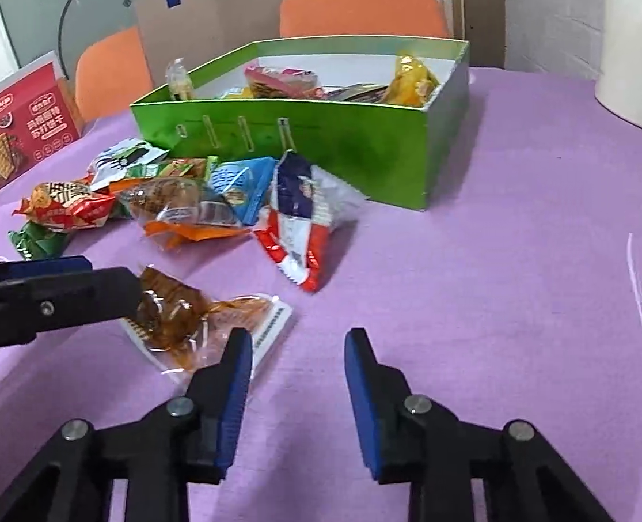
the spot at pixel [284, 267] depth ... 0.193 m
the spot at pixel [368, 73] distance from lens ... 0.362 m
measured distance the spot at pixel [274, 254] to the spot at pixel [463, 11] ... 1.045 m
the spot at pixel [368, 278] depth (from camera) ... 0.184 m
the spot at pixel [463, 11]-the spot at pixel [153, 26] closer to camera ... The spot at pixel [153, 26]
the spot at pixel [274, 254] observed depth ... 0.201 m
camera range to the spot at pixel [485, 292] ... 0.166 m
the spot at pixel [485, 292] distance from the spot at pixel [153, 26] ... 0.949 m
